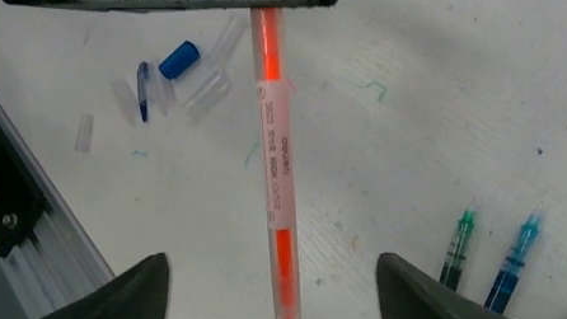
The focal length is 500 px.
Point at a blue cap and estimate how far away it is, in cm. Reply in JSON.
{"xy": [183, 56], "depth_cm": 37.9}
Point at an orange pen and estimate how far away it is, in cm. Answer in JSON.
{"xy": [273, 84], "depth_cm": 14.4}
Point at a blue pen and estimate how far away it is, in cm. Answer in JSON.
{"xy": [505, 281], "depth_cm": 24.4}
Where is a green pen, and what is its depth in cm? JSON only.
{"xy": [454, 259], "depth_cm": 25.8}
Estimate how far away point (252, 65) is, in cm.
35.6
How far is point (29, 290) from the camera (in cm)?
42.8
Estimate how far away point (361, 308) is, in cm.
28.4
